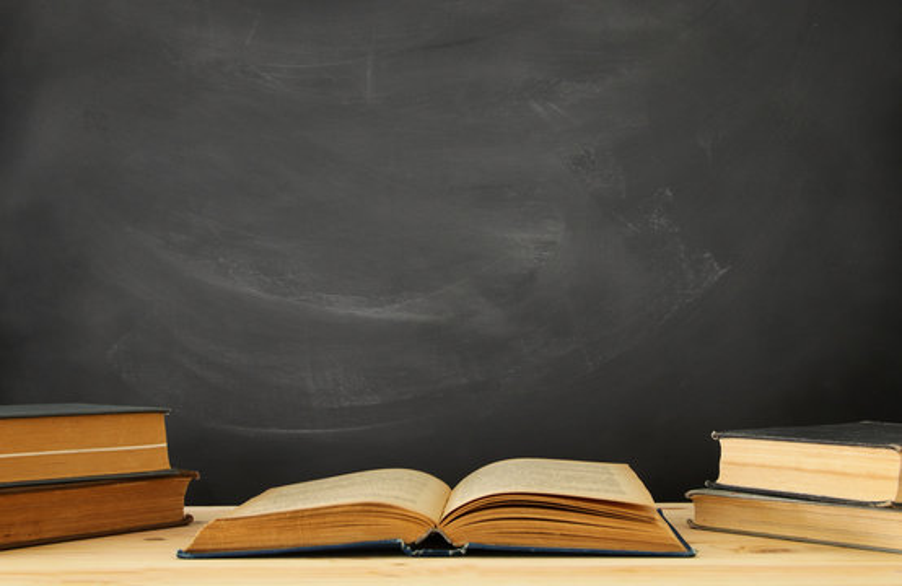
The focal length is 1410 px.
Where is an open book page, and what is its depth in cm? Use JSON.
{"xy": [355, 494], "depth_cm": 84.4}
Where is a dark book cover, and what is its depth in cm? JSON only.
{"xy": [437, 549], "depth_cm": 84.1}
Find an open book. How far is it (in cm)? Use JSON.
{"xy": [453, 513], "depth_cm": 83.3}
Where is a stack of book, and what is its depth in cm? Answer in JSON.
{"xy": [810, 485], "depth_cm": 87.5}
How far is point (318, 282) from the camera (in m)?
1.108
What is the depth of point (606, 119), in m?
1.111
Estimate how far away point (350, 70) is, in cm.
111.6
